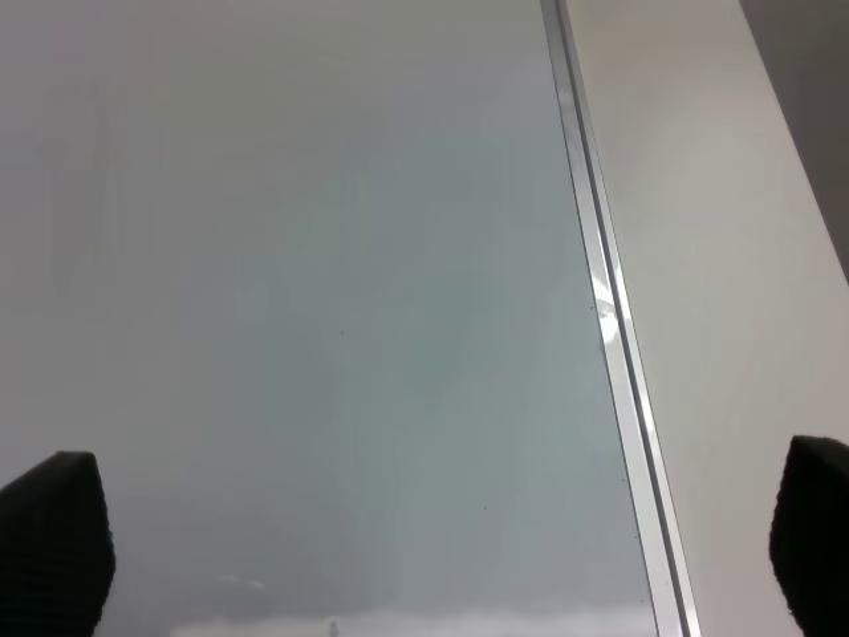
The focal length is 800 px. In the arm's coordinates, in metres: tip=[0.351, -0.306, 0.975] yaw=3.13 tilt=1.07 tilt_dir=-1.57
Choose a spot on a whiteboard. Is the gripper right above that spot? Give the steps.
Whiteboard: at (333, 266)
Spot straight below the gripper: below the picture
Gap right in the picture ≈ -0.057 m
Gap up in the picture ≈ 0.241 m
Picture right, in the arm's axes = (cos(yaw), sin(yaw)) = (cos(3.13), sin(3.13)) = (-1.000, 0.012)
Picture up, in the arm's axes = (-sin(yaw), cos(yaw)) = (-0.012, -1.000)
Move = gap right × picture right + gap up × picture up = -0.057 × (-1.000, 0.012) + 0.241 × (-0.012, -1.000) = (0.054, -0.242) m
New position = tip + move = (0.351, -0.306) + (0.054, -0.242) = (0.405, -0.548) m
Length of the move = √(0.054² + (-0.242)²) = 0.248 m
Lined up (within 0.02 m)? 0.248 ≥ 0.02, so no
